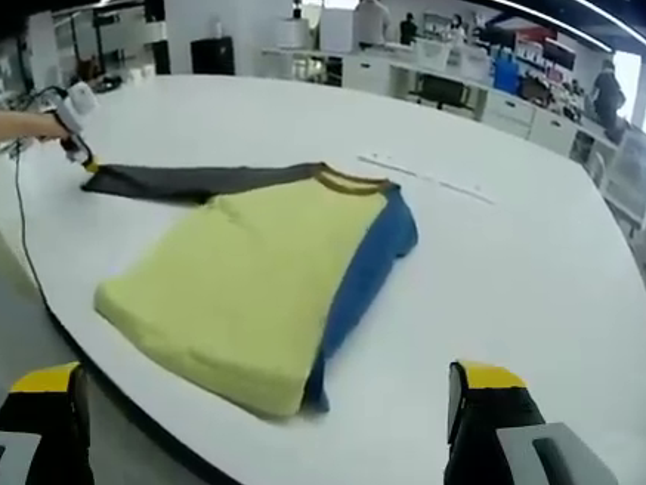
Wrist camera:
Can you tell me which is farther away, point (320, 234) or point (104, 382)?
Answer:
point (320, 234)
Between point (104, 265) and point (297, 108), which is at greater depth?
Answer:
point (297, 108)
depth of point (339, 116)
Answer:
about 83.8 cm
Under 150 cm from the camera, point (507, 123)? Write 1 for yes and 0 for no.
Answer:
0
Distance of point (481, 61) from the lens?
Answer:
about 188.0 cm
